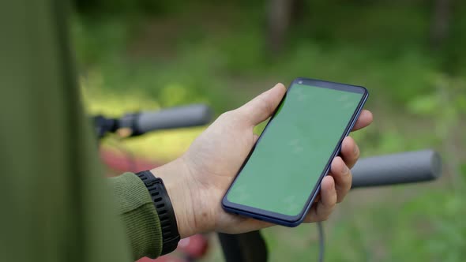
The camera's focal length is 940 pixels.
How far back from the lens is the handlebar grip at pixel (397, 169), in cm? around 91.5 centimetres
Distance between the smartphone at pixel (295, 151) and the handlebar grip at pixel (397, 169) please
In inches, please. around 4.0 inches
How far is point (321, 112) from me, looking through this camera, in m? around 0.948 metres
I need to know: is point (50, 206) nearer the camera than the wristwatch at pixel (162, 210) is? yes
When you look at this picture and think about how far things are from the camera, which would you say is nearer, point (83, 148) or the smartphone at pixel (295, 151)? point (83, 148)
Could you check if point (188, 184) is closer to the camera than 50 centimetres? no
